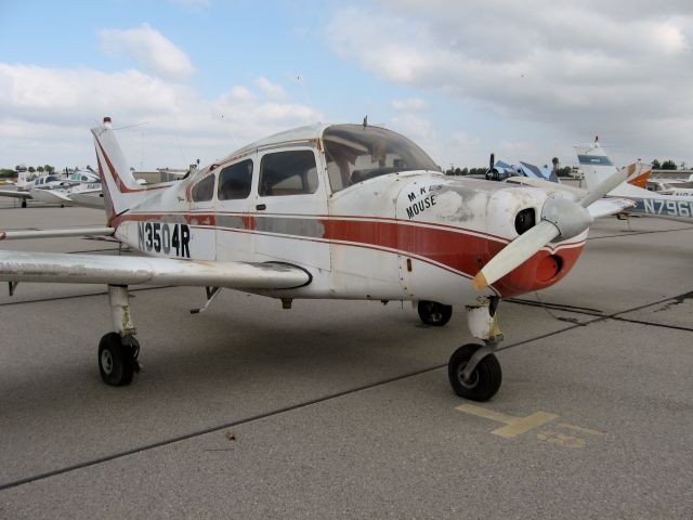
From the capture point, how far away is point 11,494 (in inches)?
120

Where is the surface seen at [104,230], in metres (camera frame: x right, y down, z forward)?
(-3.58, -0.44, 8.65)

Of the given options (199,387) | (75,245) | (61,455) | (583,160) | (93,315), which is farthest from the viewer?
(583,160)

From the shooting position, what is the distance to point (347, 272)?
4801 mm

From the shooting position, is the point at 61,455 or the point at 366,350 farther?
the point at 366,350

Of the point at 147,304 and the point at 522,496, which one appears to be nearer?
the point at 522,496

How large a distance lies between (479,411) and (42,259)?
10.8 ft

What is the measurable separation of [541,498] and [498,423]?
1.03m

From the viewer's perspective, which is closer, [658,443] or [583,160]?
[658,443]

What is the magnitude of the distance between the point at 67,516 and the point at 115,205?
262 inches

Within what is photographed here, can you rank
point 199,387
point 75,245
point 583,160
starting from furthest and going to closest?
point 583,160 → point 75,245 → point 199,387

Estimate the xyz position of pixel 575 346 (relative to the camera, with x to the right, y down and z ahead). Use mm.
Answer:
(2383, 896, 6078)

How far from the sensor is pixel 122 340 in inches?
189

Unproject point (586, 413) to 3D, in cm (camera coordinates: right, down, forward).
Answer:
(173, 110, 420)

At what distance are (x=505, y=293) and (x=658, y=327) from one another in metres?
3.90

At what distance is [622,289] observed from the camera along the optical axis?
955 cm

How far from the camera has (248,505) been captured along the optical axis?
291cm

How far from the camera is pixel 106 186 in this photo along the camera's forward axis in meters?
9.08

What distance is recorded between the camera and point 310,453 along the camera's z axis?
352 cm

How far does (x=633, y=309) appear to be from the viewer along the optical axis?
798 centimetres

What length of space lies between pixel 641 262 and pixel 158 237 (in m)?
10.5

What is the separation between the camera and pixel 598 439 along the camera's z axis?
3.73m

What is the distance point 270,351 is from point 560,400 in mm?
2788
